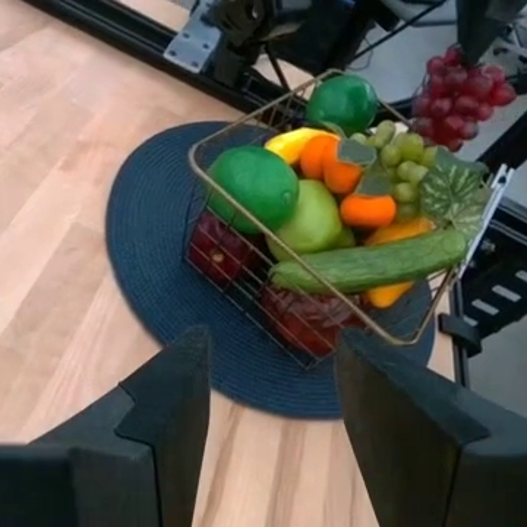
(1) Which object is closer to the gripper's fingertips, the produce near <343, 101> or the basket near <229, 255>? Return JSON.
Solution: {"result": "basket"}
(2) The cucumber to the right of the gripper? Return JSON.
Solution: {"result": true}
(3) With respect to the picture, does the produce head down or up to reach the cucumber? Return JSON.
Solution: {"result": "down"}
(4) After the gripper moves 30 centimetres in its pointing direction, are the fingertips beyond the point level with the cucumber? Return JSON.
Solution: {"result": true}
